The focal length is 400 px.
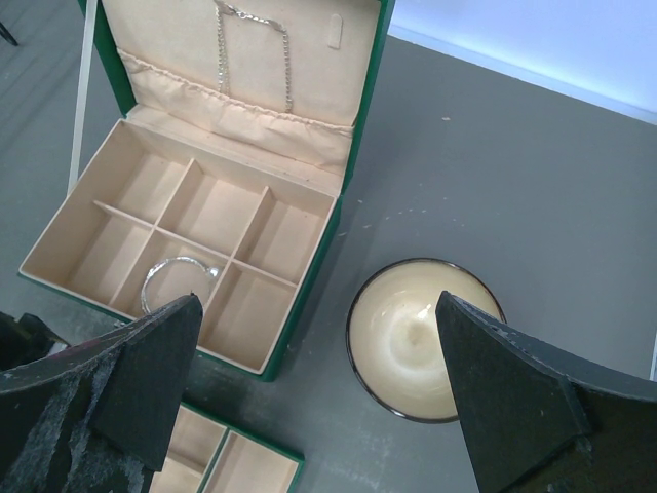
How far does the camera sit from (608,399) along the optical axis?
0.06m

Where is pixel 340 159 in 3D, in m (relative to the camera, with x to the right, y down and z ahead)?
(0.011, -0.079, 0.353)

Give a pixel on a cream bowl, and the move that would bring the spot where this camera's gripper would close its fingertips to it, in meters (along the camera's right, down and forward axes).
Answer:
[420,338], offset (0.089, 0.061, 0.222)

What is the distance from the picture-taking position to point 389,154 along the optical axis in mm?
447

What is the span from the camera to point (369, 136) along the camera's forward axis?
45.4 cm

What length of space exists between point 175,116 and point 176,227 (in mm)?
107

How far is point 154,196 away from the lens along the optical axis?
418 millimetres

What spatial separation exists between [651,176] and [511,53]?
0.21 metres

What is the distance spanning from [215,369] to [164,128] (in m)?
0.23

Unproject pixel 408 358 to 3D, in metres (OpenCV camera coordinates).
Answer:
(0.072, 0.099, 0.365)

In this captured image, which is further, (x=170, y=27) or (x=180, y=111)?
(x=180, y=111)

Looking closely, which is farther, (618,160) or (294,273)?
(618,160)

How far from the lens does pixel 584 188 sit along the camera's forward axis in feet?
1.44

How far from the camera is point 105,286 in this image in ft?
1.26

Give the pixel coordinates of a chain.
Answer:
[287,72]

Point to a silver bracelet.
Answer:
[175,277]

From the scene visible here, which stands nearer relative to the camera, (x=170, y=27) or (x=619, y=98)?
(x=170, y=27)

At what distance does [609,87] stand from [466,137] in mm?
192

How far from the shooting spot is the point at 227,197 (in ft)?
1.38

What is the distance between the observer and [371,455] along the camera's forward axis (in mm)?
349
